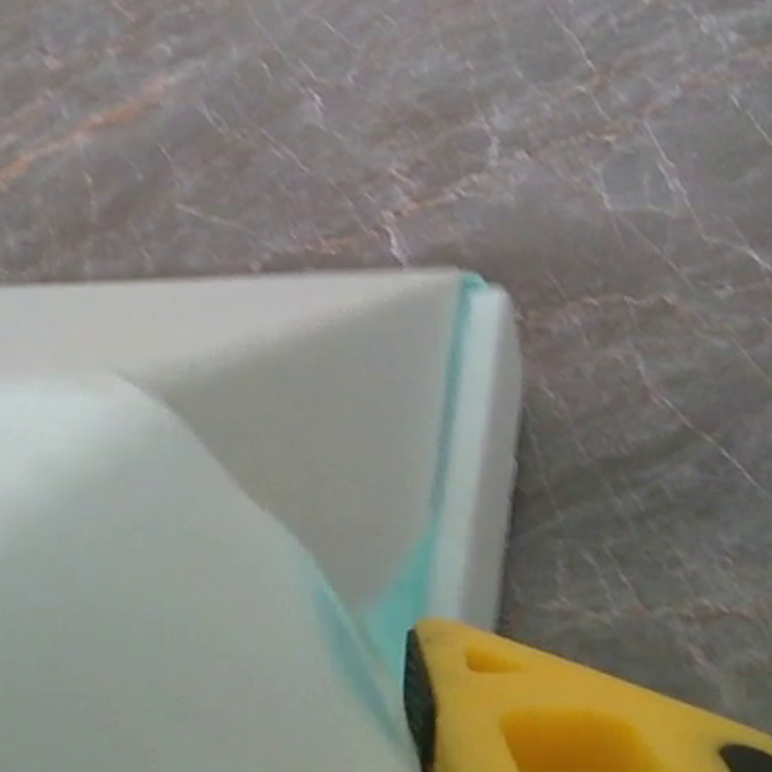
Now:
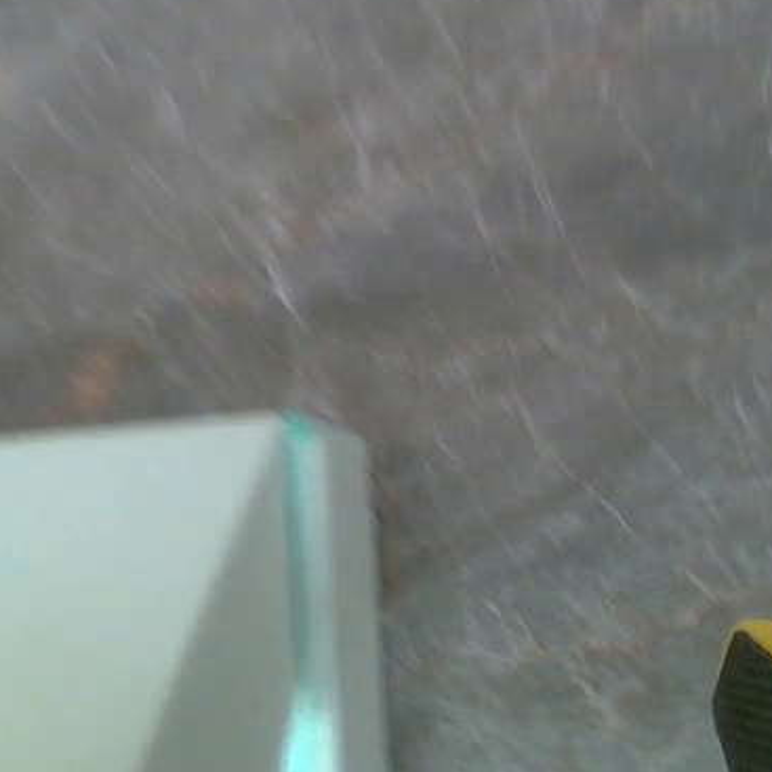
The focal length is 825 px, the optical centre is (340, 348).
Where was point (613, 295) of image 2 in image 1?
[739, 260]
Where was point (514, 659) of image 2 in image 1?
[610, 617]
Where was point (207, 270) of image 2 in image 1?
[326, 230]
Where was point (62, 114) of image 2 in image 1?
[215, 108]
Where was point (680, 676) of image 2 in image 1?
out of view
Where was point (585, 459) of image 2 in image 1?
[705, 410]
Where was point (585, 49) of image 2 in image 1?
[717, 66]
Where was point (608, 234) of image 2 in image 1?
[736, 209]
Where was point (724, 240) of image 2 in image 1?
out of view
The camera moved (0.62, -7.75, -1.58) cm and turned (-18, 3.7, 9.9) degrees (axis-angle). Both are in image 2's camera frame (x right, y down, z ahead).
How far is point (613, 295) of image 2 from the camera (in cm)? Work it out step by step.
Match in image 1: (739, 260)
Lens distortion: small
With the camera's turn undone = (739, 260) rotated by (18, -3.7, -9.9) degrees = (666, -84)
Parallax in y = -84 − 295 = -379 px
Pixels from centre = -84 − 348 = -432 px
Depth = (focal length × move down − pixels from centre × move ahead) ÷ parallax = (825 × (-7.75) − (-432) × (-1.58)) ÷ (-379) = (-6393.75 − 682.56) ÷ (-379) = -7076.31 ÷ (-379) = 18.7 cm
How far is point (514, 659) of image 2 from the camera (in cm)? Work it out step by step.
Match in image 1: (610, 617)
Lens distortion: small
With the camera's turn undone = (610, 617) rotated by (18, -3.7, -9.9) degrees = (560, 305)
Parallax in y = 305 − 659 = -354 px
Pixels from centre = 305 − 348 = -43 px
Depth = (focal length × move down − pixels from centre × move ahead) ÷ parallax = (825 × (-7.75) − (-43) × (-1.58)) ÷ (-354) = (-6393.75 − 67.94) ÷ (-354) = -6461.69 ÷ (-354) = 18.3 cm
